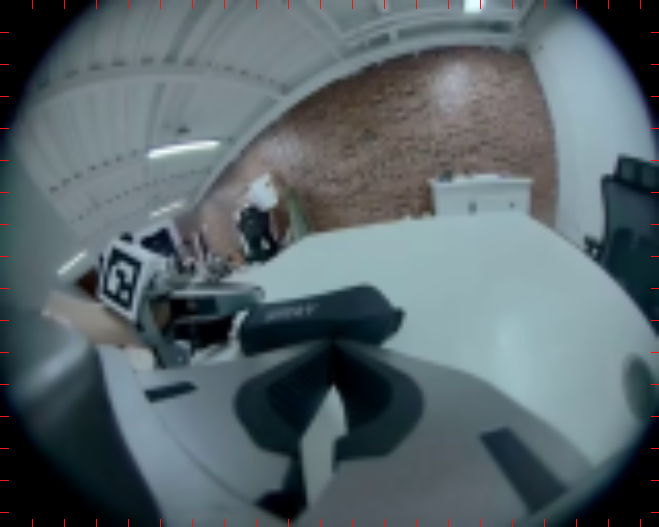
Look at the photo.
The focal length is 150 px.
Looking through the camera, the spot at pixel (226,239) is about fourteen feet away.
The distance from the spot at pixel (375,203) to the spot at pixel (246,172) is nine feet.
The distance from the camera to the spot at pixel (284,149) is seven feet.
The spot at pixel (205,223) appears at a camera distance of fifteen feet.
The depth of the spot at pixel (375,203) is six feet.
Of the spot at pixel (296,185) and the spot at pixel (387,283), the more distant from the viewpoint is the spot at pixel (296,185).
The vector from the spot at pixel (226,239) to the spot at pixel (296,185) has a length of eleven feet.
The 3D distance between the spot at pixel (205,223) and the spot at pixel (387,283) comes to twenty-two feet.
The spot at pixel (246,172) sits nine feet from the camera.
